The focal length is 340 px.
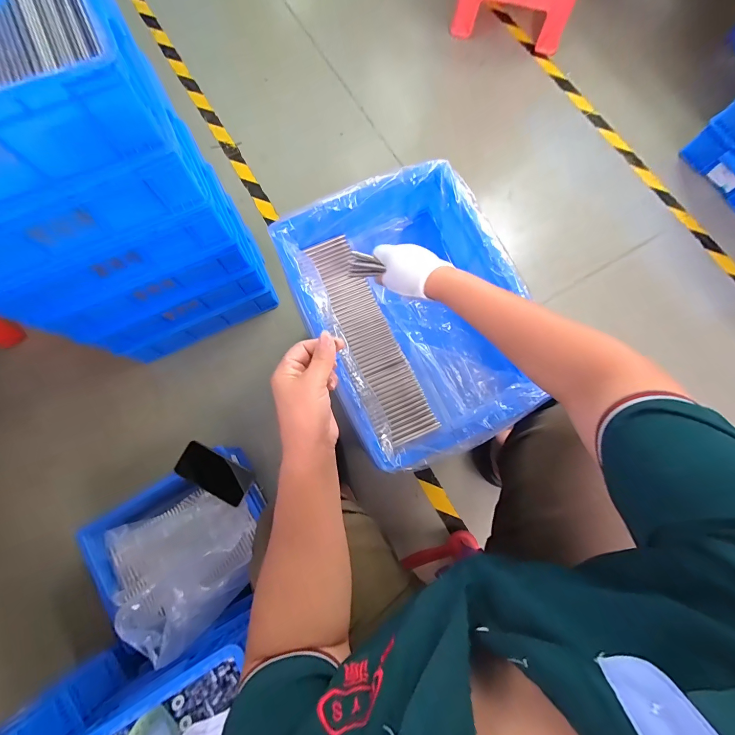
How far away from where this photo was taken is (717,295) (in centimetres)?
92.1

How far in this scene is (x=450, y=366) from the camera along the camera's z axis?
57.4 cm

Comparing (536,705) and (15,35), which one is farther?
(15,35)

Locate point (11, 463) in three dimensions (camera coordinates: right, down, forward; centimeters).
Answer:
(-97.5, 26.3, 92.2)

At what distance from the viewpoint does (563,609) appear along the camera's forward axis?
20.8 cm

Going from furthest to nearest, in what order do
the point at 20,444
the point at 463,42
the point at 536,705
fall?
1. the point at 463,42
2. the point at 20,444
3. the point at 536,705

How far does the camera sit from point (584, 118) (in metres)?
1.034

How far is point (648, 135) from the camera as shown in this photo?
105.4 centimetres

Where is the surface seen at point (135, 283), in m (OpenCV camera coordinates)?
(-0.440, -0.159, 0.639)

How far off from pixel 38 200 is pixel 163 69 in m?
0.954

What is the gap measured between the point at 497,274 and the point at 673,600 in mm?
427

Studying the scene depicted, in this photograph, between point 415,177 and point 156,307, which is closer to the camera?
point 415,177

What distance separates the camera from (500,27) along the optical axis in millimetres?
1043

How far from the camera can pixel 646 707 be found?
5.47 inches

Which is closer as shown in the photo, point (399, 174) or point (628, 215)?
point (399, 174)

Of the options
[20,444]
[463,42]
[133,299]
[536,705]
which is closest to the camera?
[536,705]

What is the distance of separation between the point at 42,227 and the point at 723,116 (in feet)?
4.926

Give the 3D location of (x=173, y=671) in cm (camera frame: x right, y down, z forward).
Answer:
(-28.7, 44.9, 49.7)

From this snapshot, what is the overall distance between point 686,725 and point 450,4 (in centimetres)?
177.0

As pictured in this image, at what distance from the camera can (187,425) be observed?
34.62 inches

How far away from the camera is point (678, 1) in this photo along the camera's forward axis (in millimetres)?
1406

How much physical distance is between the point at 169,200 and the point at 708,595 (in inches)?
26.53

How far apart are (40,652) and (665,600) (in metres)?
1.319
